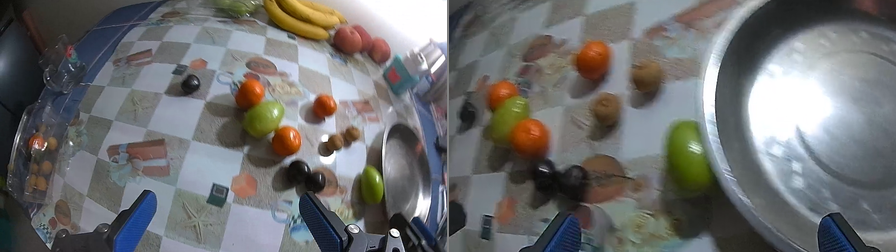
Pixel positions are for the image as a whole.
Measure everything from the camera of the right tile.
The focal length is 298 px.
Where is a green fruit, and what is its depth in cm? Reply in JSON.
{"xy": [688, 158], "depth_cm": 17.3}
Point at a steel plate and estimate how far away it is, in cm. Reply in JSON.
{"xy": [859, 119], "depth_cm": 19.0}
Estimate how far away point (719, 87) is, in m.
0.196
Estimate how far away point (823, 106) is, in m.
0.201
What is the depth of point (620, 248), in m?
0.192
